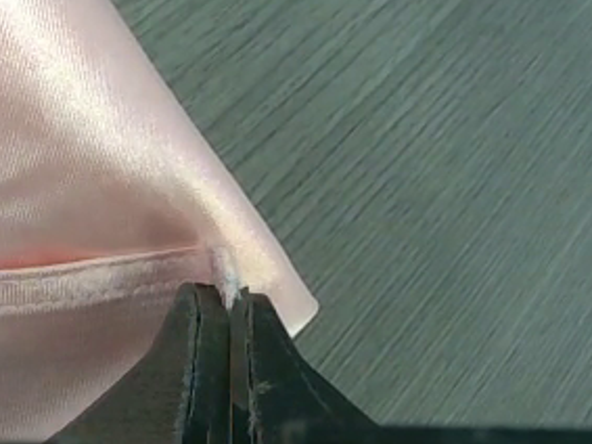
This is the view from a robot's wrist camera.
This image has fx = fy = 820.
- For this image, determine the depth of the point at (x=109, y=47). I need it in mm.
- 142mm
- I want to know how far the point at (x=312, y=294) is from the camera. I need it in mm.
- 184mm
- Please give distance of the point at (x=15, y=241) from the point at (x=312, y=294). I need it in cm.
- 7.2cm
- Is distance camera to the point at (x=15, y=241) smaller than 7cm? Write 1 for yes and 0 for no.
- 0
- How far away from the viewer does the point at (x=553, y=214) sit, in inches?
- 9.7in
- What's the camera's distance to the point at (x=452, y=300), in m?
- 0.217m
